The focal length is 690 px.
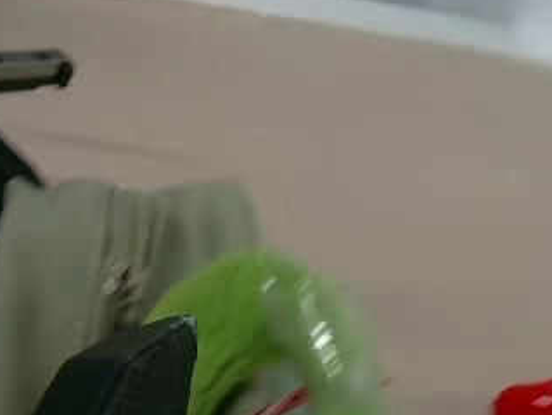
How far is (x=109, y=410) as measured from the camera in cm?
7.2

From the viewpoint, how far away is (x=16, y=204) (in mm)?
193

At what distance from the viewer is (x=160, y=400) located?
0.087 metres

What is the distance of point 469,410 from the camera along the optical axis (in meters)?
0.355

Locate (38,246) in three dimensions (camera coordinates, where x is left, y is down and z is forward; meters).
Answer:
(0.062, 0.011, 0.187)

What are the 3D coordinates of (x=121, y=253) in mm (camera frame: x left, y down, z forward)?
(40, 12, 186)

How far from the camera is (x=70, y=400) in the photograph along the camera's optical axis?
74 mm

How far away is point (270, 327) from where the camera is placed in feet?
0.470

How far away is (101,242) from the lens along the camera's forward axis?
18.6 centimetres

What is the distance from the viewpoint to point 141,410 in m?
0.080

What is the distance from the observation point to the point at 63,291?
0.597ft

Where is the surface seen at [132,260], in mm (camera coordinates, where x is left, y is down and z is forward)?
(37, 14, 185)
